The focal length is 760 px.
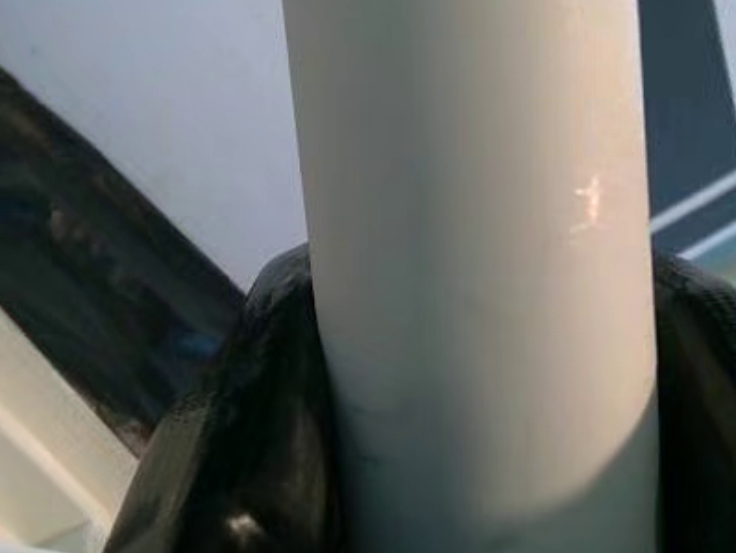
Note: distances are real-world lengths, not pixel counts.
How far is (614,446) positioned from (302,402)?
0.03m

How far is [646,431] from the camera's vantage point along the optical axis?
0.07 meters

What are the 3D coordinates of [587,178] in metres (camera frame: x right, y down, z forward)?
(0.018, -0.008, 0.060)

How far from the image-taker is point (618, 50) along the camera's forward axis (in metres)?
0.06

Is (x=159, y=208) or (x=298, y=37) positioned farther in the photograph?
(x=159, y=208)

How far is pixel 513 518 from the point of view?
0.207 feet

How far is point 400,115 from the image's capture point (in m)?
0.06

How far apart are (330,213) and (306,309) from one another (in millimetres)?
12

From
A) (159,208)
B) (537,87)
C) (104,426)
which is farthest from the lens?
(159,208)

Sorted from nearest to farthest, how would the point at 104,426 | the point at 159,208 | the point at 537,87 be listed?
the point at 537,87 → the point at 104,426 → the point at 159,208

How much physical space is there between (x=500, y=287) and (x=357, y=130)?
0.058 feet

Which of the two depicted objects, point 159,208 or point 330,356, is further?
point 159,208

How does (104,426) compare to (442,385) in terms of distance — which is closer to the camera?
(442,385)

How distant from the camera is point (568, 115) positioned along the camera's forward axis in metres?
0.06

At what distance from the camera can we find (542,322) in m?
0.06

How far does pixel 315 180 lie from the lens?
0.07 m

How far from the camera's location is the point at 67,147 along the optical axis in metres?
0.61

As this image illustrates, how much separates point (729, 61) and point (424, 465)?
804 millimetres

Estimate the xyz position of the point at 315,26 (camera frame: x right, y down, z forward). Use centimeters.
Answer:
(-0.5, -2.2, 6.4)

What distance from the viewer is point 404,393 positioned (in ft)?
0.21

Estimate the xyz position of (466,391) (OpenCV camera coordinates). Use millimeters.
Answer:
(8, 9, 62)
